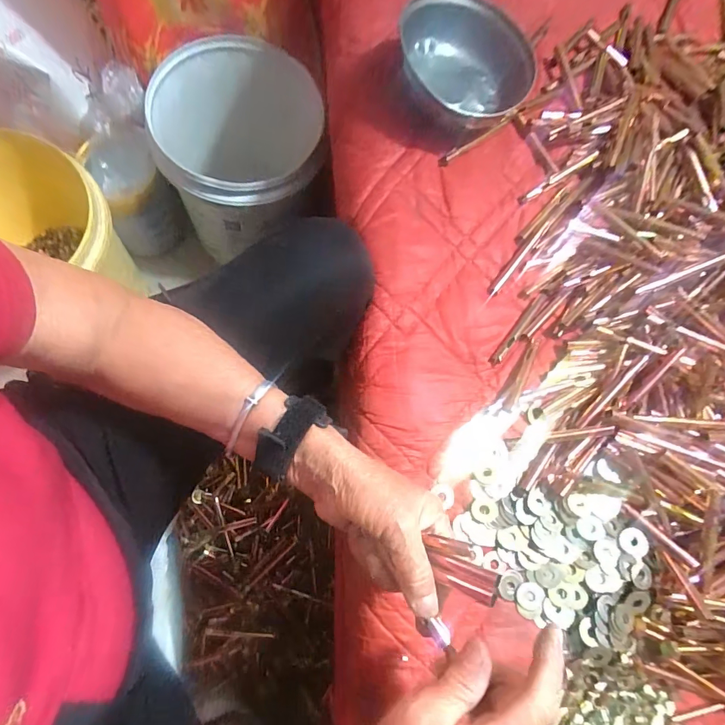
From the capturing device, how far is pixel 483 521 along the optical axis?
0.36 m

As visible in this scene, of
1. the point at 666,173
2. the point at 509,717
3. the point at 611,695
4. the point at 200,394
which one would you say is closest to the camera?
the point at 509,717

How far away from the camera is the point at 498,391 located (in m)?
0.41

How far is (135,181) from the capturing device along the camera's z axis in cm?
80.8

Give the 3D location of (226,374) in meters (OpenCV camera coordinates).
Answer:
(-0.100, 0.010, 0.299)

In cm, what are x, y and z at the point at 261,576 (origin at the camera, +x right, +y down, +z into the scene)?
(-14.7, 31.1, 56.3)

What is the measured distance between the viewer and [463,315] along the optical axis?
42.3cm

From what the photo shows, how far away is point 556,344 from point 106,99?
2.738 feet

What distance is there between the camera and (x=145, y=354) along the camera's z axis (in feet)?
0.93

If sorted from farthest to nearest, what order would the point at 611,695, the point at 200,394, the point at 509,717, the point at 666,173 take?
1. the point at 666,173
2. the point at 611,695
3. the point at 200,394
4. the point at 509,717

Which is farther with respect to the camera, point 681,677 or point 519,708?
point 681,677

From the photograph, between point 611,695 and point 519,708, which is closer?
point 519,708

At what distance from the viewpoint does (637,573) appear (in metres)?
0.35

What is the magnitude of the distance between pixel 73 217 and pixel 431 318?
2.078 feet

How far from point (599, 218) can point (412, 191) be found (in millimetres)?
192

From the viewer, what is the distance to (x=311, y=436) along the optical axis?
28.5cm

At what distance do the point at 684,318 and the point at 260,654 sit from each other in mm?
688

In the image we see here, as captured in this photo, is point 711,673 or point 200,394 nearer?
point 200,394

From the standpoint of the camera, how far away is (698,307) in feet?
1.42

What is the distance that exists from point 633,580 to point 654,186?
0.39 meters

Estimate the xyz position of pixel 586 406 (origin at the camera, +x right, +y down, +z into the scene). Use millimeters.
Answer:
(207, 44, 403)

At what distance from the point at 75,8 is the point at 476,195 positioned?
87.4 centimetres

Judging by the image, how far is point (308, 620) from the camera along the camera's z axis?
22.64 inches
